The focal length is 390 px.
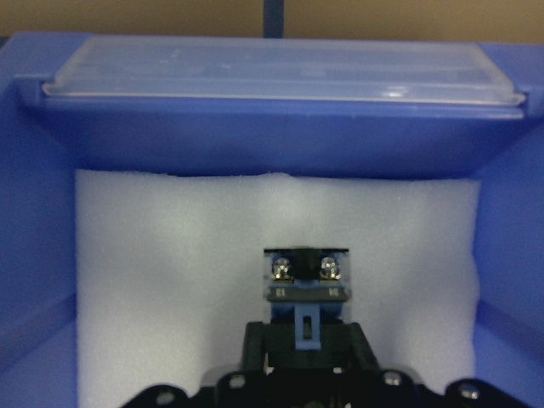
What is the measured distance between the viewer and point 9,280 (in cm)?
13.1

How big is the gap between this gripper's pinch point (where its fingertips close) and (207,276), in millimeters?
52

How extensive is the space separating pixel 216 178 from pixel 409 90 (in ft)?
0.284

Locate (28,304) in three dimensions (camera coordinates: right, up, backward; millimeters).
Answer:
(-90, -37, -141)

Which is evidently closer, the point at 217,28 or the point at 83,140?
the point at 83,140

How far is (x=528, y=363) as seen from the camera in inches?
5.76

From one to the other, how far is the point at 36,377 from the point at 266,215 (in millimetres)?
108

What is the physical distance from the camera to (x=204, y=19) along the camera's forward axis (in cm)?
19.1

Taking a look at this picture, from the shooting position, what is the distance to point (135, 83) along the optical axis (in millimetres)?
136

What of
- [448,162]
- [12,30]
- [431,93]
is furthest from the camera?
[12,30]

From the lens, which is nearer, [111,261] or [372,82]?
[372,82]

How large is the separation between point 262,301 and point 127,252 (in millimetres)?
63

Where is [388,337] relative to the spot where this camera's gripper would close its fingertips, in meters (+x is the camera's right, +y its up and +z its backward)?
(0.040, -0.002, -0.019)

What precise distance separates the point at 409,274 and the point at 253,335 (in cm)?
7.7

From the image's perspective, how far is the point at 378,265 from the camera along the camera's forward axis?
0.176 meters

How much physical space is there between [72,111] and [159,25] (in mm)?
79

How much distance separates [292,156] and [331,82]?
0.036 meters

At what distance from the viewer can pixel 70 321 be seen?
0.561 ft

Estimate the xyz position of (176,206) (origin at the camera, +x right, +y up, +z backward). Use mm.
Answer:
(-44, -2, -173)

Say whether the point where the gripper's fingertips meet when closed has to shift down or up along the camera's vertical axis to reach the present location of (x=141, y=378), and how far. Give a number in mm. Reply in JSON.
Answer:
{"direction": "down", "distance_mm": 20}

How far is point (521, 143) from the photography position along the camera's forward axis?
5.90 inches

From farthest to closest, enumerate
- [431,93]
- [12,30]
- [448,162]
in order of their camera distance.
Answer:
[12,30]
[448,162]
[431,93]

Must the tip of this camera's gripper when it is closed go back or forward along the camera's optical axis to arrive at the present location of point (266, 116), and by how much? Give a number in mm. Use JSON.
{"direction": "back", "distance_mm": 21}

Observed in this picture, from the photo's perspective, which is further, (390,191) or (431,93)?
(390,191)

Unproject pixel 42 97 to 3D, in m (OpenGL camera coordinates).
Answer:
(-0.079, 0.035, -0.132)

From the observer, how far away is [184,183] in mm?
173

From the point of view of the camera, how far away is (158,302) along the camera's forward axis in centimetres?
17.5
